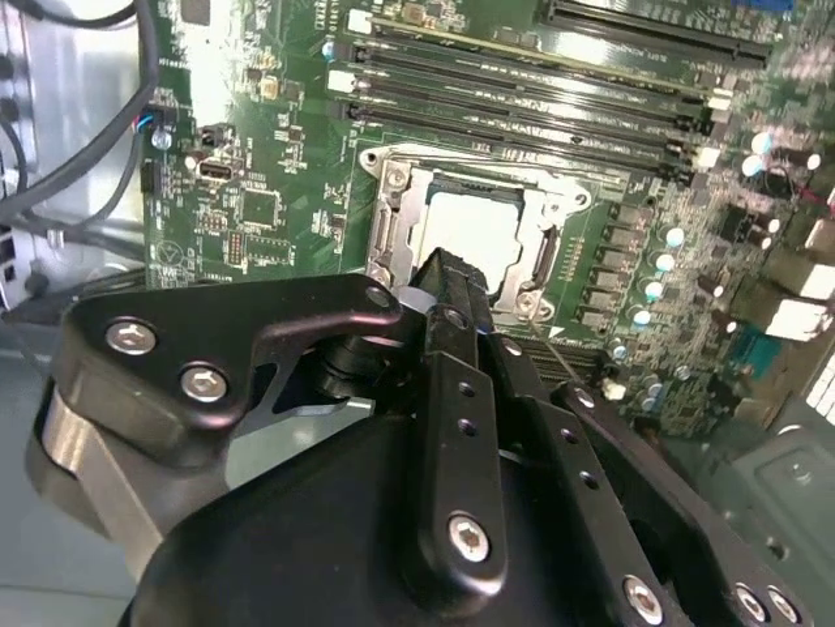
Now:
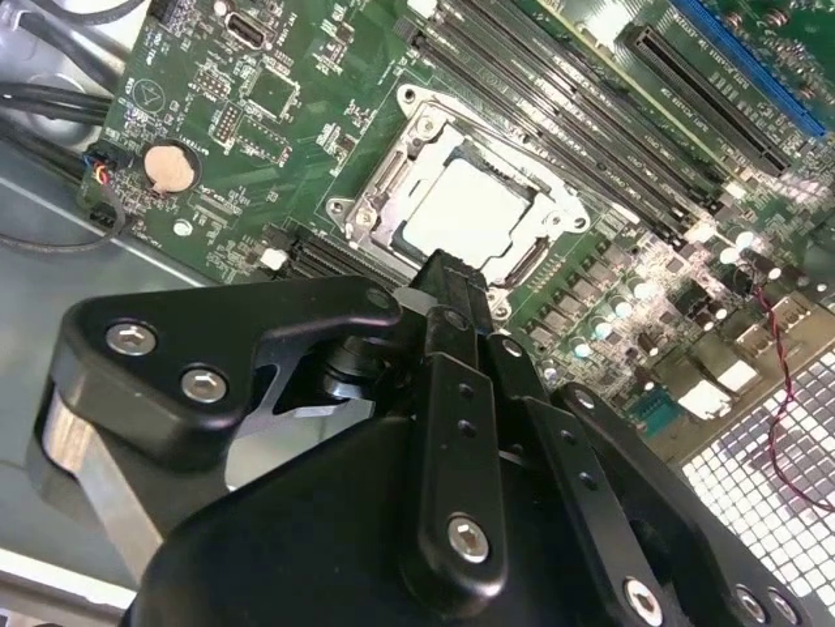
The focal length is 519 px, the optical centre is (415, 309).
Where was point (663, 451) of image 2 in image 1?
[778, 388]
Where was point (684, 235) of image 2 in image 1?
[692, 167]
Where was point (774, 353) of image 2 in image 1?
out of view
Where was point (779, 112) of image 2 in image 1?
[734, 7]
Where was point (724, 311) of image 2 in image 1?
[777, 221]
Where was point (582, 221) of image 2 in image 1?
[582, 197]
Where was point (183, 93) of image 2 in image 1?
[193, 239]
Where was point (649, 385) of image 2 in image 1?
[731, 327]
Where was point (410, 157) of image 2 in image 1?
[394, 210]
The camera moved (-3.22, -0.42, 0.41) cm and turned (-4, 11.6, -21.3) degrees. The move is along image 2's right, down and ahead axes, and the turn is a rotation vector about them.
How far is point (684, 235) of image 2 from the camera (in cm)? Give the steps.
Same point in image 1: (692, 167)
Lens distortion: small
Corrected for the turn = (692, 167) rotated by (4, -11.6, 21.3) degrees = (609, 227)
Disparity in x = 609 − 684 = -75 px
Pixels from centre = 609 − 415 = 194 px
Depth = (focal length × move right − pixels from centre × move ahead) ÷ disparity = (519 × (-3.22) − 194 × 0.41) ÷ (-75) = (-1671.18 − 79.54) ÷ (-75) = -1750.72 ÷ (-75) = 23.3 cm
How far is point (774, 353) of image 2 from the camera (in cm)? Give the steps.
Same point in image 1: out of view, so can't triangulate
Estimated depth ≈ 25.1 cm
